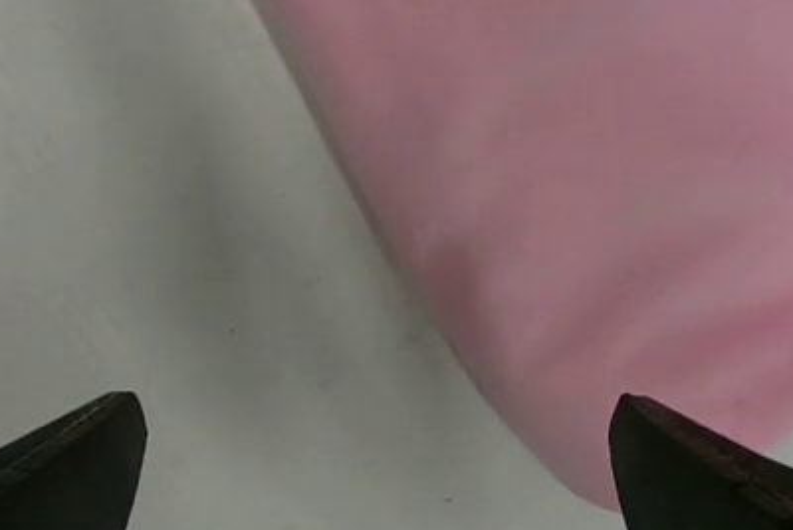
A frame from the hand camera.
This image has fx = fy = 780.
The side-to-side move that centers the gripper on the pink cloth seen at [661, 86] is 8.0 cm right.
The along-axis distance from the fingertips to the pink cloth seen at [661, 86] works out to 10.5 cm.
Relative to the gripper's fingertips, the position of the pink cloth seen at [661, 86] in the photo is higher.
